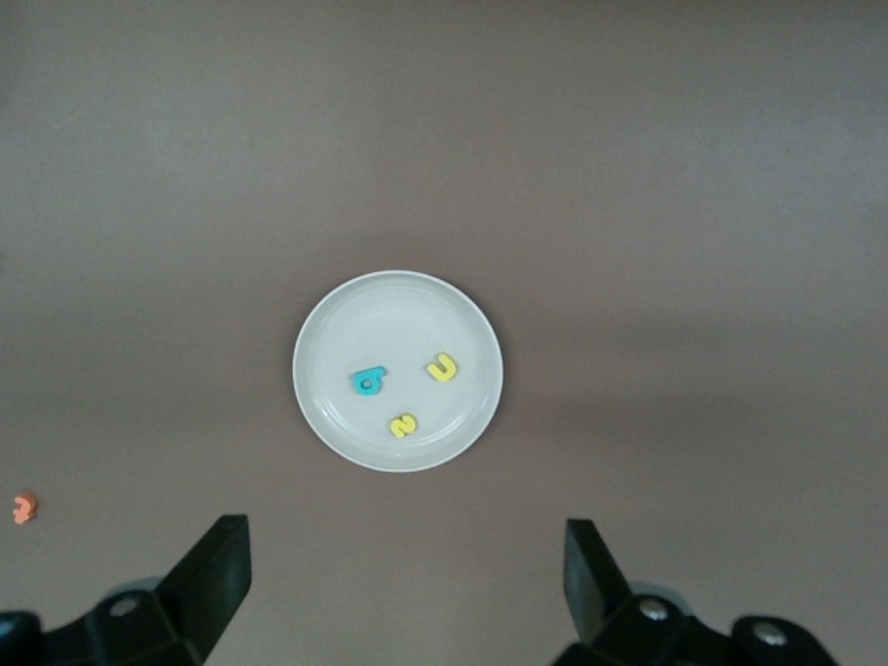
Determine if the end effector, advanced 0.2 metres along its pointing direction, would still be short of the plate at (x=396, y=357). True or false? true
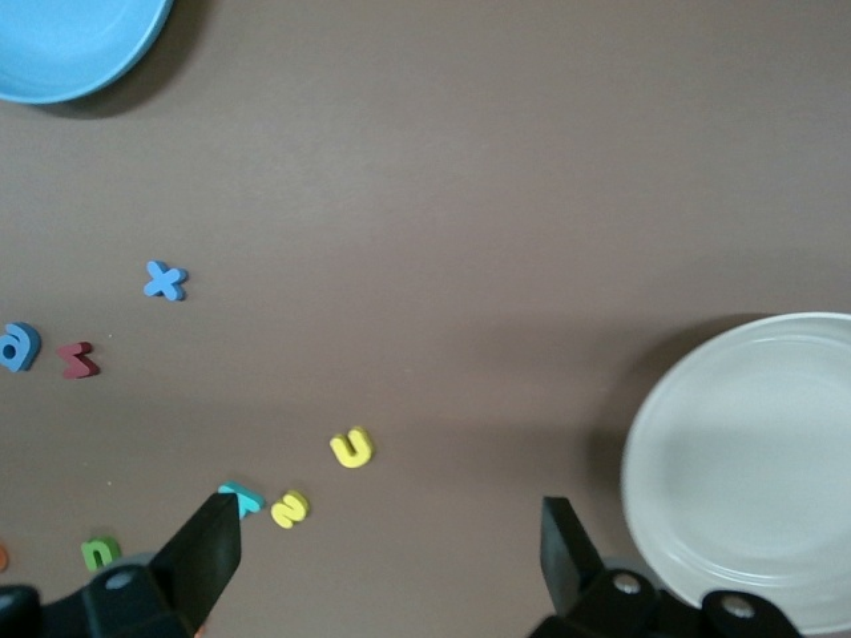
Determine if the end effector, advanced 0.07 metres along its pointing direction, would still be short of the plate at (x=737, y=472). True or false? true
